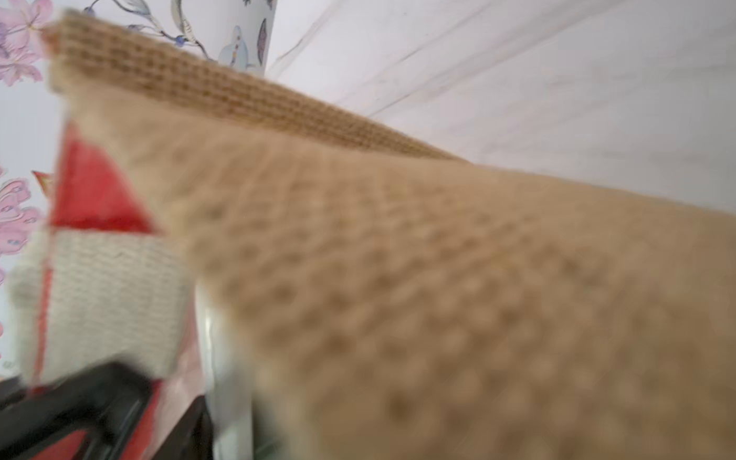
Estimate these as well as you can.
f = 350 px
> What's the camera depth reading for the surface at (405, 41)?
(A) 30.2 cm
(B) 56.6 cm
A
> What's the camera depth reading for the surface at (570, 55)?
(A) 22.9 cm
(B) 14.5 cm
A
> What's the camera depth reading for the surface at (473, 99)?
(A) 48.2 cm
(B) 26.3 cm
B
